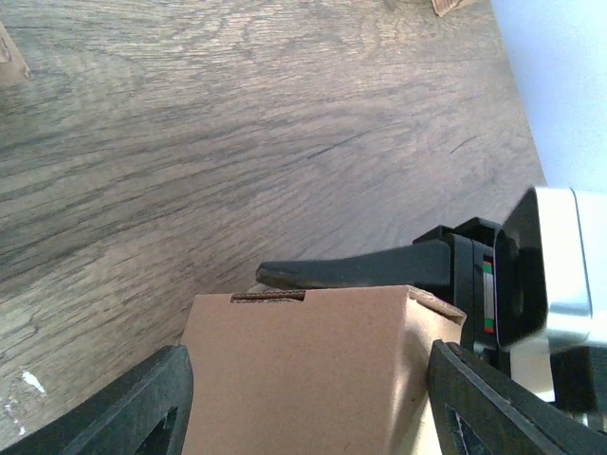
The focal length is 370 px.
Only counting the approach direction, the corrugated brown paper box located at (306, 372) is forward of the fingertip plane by 0.5 in.
